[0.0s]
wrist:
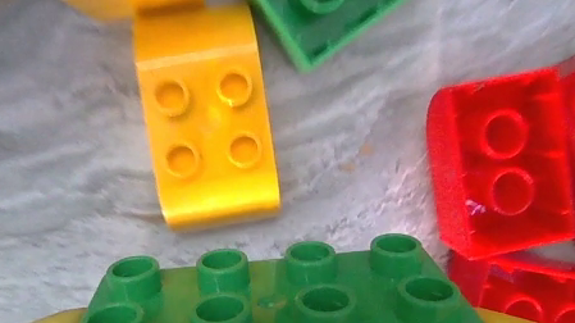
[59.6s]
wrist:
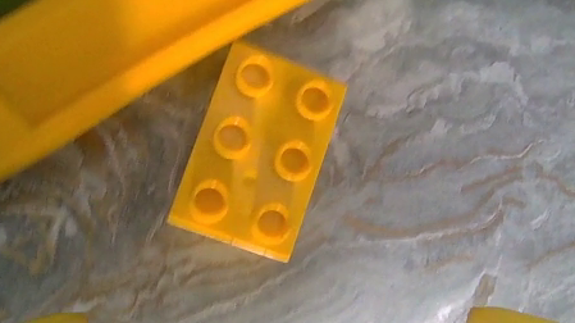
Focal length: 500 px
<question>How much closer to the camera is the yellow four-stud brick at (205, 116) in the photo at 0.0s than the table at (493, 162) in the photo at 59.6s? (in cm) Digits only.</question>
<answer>3.0</answer>
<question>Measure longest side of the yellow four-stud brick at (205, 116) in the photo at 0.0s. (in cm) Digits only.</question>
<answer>5.7</answer>
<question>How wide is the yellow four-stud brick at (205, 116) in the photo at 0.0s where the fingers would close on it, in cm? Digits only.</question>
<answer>3.1</answer>
